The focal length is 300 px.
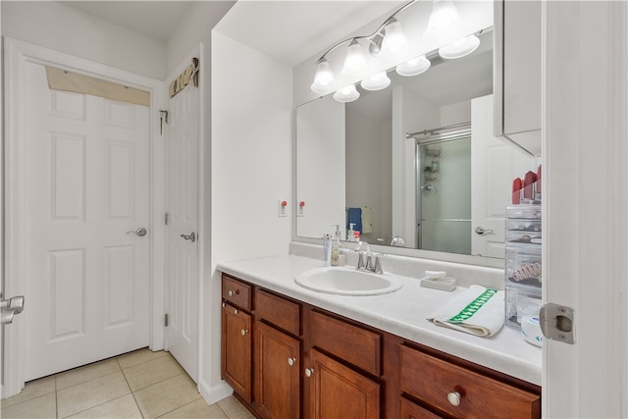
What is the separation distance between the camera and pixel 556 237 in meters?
0.45

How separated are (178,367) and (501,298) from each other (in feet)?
6.88

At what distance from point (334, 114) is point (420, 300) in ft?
4.22

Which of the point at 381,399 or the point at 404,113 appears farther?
the point at 404,113

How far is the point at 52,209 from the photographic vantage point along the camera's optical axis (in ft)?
6.41

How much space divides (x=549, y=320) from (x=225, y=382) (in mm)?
1799

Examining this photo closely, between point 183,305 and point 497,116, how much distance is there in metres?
2.07

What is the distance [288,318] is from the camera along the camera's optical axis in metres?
1.24

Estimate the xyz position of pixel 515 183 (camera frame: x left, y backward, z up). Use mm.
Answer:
(-643, -943, 81)

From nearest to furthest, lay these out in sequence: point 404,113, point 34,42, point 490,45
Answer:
point 490,45
point 404,113
point 34,42

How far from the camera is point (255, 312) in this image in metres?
1.46

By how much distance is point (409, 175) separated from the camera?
4.91ft

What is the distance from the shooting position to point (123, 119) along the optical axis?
2219 mm

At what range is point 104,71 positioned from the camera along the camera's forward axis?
2117mm

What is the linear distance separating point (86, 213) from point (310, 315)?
6.16ft

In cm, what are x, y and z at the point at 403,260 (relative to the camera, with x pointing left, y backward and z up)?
(-43, -143, -25)

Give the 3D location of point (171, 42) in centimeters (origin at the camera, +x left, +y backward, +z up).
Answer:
(110, -228, 129)

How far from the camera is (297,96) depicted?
2088 mm

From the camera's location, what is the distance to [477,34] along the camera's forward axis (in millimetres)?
1239

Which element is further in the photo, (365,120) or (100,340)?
(100,340)

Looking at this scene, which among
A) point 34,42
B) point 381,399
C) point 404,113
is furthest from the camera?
point 34,42

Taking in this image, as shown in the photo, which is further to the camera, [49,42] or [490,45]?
[49,42]

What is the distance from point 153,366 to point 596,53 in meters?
2.64
